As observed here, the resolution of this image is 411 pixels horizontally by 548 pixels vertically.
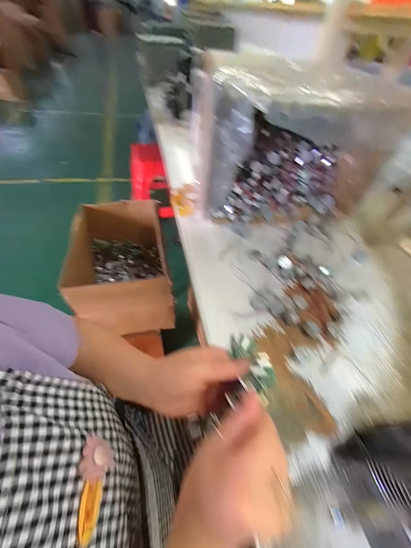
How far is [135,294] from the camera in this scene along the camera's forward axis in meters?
0.549

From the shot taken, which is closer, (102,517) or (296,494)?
(102,517)

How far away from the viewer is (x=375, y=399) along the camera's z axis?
0.308 m

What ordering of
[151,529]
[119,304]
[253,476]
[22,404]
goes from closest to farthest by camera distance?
[253,476] → [22,404] → [151,529] → [119,304]

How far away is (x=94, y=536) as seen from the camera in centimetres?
17.2

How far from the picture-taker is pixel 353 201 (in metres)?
0.523

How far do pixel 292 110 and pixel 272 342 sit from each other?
1.182 ft

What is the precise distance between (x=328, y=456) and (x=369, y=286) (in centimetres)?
31.8

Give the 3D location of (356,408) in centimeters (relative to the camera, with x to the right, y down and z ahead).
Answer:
(21.4, 19.0, 30.0)

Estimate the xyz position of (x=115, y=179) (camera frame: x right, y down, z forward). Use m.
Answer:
(-0.774, -0.812, 1.832)

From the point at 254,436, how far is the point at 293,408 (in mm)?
163

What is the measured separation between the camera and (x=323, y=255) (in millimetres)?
475

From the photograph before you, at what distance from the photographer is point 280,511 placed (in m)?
0.143

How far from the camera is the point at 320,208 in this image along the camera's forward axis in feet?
1.857

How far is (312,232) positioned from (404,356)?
296 millimetres

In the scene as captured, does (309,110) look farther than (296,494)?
Yes

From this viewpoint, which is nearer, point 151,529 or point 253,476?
point 253,476

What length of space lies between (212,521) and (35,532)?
121mm

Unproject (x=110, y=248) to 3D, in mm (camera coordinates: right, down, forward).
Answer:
(-363, -98, 813)

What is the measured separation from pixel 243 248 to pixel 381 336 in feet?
0.972

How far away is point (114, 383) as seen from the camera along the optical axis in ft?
0.857

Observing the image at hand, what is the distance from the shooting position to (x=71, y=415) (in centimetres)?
20.3

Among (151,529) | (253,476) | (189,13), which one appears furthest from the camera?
(189,13)
